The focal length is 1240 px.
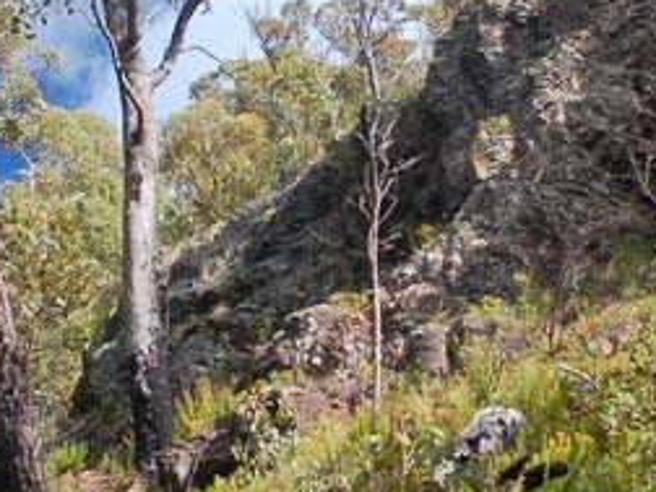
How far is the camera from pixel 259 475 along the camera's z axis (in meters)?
9.87

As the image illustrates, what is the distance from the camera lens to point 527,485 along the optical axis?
268 inches

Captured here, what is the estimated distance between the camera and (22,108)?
16.5 meters

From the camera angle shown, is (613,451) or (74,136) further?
(74,136)

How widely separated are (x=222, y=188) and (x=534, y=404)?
20.6m

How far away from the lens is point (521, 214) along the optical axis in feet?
42.1

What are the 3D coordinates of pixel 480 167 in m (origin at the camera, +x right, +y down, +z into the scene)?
(1.60, -0.84, 13.43)

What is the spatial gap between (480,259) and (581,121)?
1.77 meters

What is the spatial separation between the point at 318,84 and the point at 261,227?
631cm

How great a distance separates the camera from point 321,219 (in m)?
15.6

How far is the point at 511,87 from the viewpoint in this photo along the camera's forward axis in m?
13.9

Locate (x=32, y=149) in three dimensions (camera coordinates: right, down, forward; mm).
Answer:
(-5759, -1873, 23692)

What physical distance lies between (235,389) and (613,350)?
512 cm

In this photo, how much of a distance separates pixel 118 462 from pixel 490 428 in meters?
7.41

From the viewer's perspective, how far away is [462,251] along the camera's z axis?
1295 centimetres

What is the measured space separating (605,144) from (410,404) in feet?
13.3

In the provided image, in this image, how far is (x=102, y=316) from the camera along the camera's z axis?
19.5 meters

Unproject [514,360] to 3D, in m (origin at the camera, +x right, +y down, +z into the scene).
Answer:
(1.54, 0.96, 10.62)

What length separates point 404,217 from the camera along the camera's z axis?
1491cm
